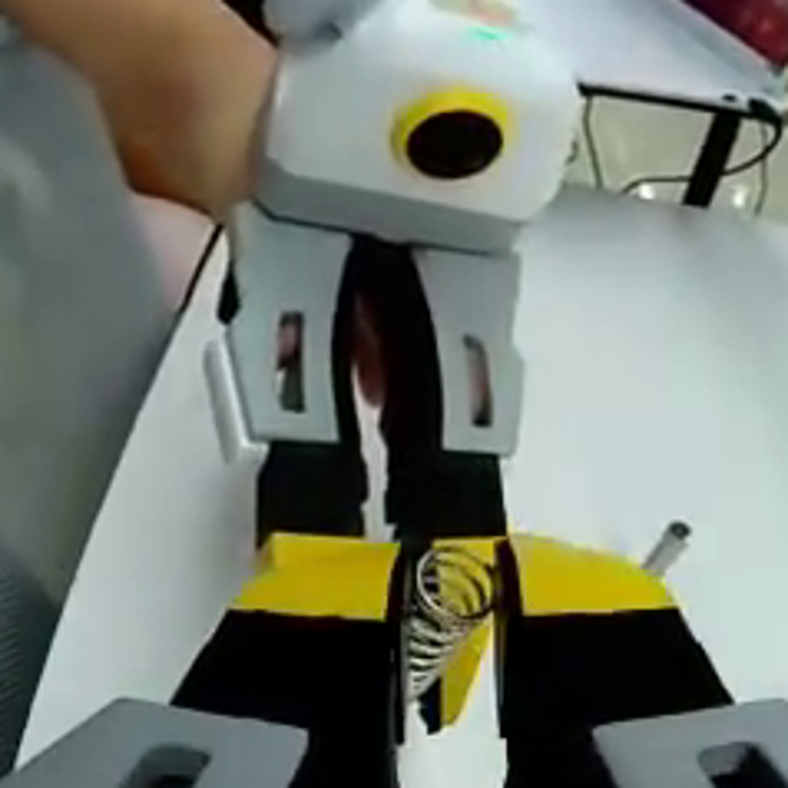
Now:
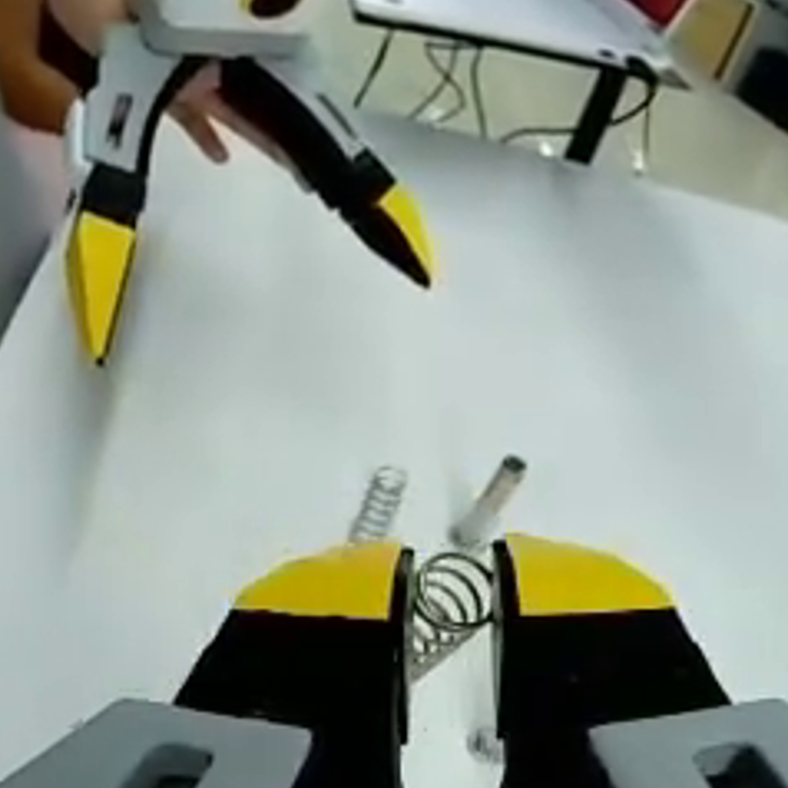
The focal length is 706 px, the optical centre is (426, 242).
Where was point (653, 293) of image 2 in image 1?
[784, 338]
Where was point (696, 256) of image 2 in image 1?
out of view
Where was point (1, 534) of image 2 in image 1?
[143, 618]
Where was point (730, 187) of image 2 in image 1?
out of view
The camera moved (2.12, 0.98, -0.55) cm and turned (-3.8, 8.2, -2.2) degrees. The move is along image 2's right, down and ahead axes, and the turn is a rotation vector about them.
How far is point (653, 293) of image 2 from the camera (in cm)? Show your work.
Same point in image 1: (784, 338)
Lens distortion: too large to triangulate
Estimated depth ≈ 54.1 cm
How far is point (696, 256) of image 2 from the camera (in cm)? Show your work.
Same point in image 1: out of view, so can't triangulate
Estimated depth ≈ 62.5 cm
